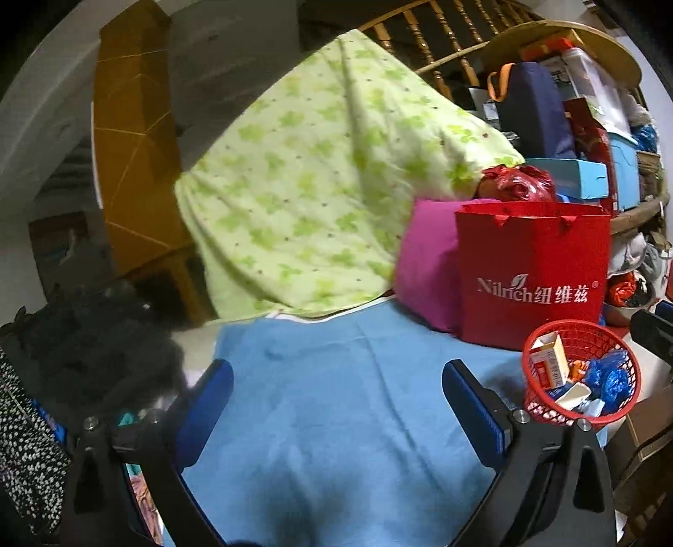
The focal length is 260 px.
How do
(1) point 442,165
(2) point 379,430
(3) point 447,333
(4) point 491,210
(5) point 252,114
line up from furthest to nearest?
1. (5) point 252,114
2. (1) point 442,165
3. (3) point 447,333
4. (4) point 491,210
5. (2) point 379,430

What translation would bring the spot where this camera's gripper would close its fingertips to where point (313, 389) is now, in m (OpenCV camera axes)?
(-0.053, 0.212, 0.465)

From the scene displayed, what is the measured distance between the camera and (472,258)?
474 millimetres

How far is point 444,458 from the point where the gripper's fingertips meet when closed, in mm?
351

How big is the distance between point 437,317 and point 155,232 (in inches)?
46.21

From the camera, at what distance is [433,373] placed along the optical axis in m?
0.526

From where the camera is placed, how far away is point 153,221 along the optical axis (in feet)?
3.028

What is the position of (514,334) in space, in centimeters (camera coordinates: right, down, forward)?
(39.0, 10.0, 46.0)

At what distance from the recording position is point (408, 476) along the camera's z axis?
1.033ft

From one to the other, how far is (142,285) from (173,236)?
29.3 centimetres

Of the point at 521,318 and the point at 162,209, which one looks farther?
the point at 162,209

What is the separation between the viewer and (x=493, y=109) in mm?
791

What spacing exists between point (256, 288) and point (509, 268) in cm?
99.1

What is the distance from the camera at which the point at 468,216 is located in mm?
438

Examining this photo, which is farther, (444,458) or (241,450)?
(241,450)

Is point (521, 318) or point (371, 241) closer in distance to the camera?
point (521, 318)

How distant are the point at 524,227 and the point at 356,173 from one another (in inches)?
35.29

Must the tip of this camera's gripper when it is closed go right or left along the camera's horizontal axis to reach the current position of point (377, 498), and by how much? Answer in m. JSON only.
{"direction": "right", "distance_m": 0.064}

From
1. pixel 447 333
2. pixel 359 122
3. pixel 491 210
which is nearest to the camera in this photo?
pixel 491 210

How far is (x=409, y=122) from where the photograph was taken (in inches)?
30.05

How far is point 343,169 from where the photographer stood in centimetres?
110.0

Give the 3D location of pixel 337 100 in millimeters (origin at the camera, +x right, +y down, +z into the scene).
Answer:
(10, -917, 1015)

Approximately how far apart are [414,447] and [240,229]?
1.096 meters

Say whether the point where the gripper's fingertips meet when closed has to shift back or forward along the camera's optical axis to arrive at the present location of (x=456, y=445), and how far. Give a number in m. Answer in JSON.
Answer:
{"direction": "forward", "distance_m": 0.204}

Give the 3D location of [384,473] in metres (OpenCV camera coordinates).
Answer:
(0.078, 0.300, 0.334)

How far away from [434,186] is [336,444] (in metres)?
0.808

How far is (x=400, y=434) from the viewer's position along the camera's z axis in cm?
39.7
